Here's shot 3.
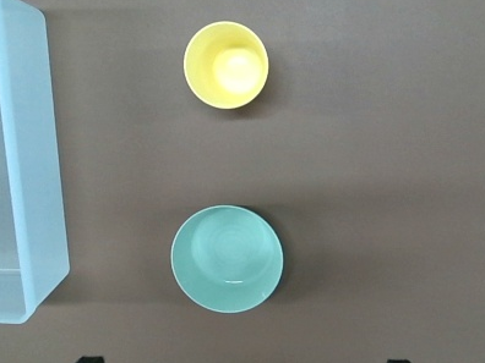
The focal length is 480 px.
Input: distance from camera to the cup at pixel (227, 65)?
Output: 51.1 cm
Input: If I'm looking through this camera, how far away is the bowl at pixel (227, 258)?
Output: 55.3 cm
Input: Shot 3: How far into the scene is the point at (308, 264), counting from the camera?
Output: 54.6 cm
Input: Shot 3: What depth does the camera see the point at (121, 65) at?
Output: 52.5 cm
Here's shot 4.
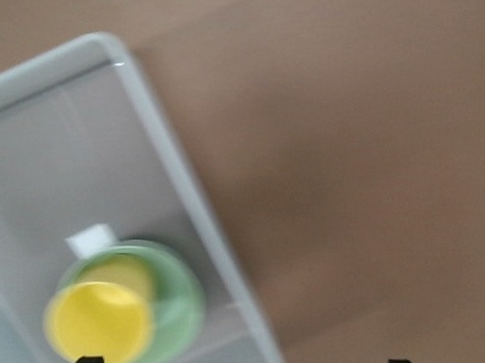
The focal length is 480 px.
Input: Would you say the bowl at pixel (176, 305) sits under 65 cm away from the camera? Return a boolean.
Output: true
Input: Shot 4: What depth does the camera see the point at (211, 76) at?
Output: 41.9 cm
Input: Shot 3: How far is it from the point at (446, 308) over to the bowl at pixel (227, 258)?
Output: 26.3 cm
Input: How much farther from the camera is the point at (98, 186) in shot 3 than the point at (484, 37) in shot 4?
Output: 13.7 cm
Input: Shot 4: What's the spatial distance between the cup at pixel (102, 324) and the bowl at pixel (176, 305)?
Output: 7.7 cm
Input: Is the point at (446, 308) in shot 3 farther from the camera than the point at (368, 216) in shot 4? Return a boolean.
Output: true
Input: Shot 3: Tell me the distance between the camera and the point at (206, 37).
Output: 46.5 cm
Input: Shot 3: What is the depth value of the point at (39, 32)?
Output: 51.1 cm
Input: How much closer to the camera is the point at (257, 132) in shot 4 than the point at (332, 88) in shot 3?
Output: 7.0 cm
